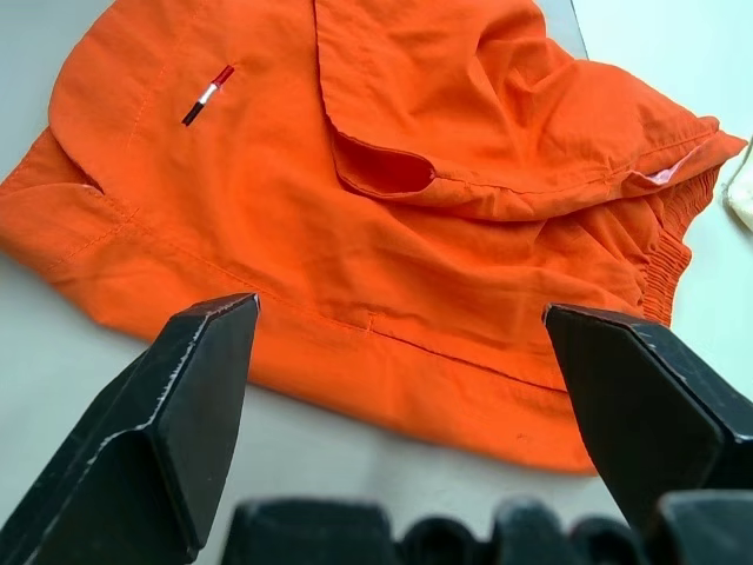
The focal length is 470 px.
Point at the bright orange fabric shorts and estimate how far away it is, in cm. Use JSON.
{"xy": [408, 171], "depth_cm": 20.8}
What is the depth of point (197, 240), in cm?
17.1
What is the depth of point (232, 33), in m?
0.209
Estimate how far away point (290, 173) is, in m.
0.195
